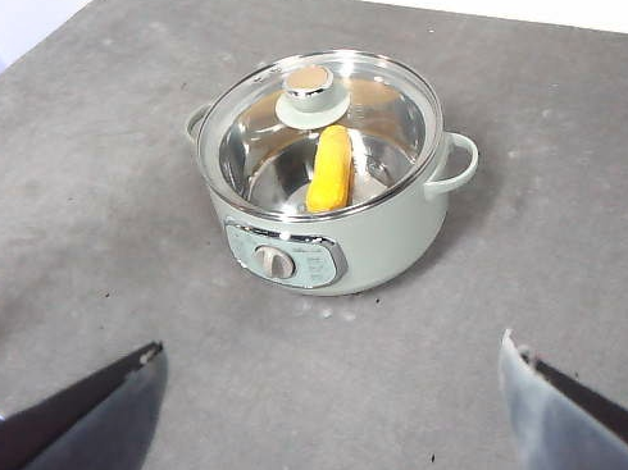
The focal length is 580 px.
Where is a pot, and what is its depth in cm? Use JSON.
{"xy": [367, 247], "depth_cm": 52.0}
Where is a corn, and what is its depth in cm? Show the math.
Position in the image: (330, 167)
Edge pixels: (314, 166), (351, 175)
Size in the image = sqrt((351 - 314)^2 + (175 - 166)^2) = 38 px
Physical size ≈ 4.0 cm
Depth = focal length * physical size / size in the image = 580 * 4.0 / 38 = 61.1 cm
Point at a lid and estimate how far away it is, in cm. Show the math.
Position in the image: (367, 100)
Edge pixels: (198, 156), (441, 116)
Size in the image = sqrt((441 - 198)^2 + (156 - 116)^2) = 246 px
Physical size ≈ 23.9 cm
Depth = focal length * physical size / size in the image = 580 * 23.9 / 246 = 56.3 cm
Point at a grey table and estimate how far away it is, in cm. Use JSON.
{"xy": [590, 260], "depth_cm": 58.1}
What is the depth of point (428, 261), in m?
0.608
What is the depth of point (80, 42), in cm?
96.4
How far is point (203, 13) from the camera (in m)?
0.968
